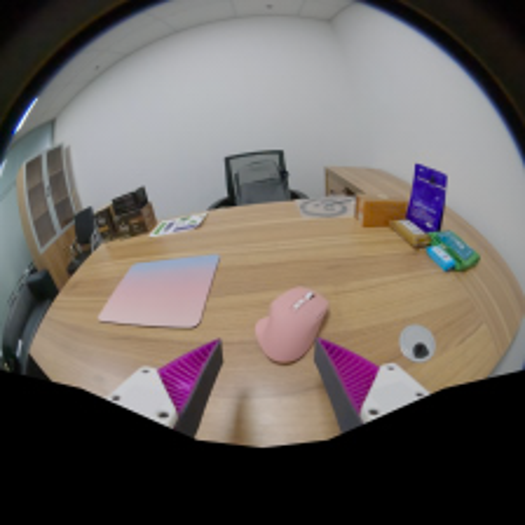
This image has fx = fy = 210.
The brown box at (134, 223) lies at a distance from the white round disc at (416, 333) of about 0.861 m.
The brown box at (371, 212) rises 0.074 m from the table.
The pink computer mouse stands 0.039 m high.
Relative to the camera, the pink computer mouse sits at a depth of 0.247 m.
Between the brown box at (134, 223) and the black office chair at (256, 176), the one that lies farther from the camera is the black office chair.
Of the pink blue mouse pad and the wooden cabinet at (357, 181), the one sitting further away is the wooden cabinet.
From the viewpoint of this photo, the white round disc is 0.222 m away.
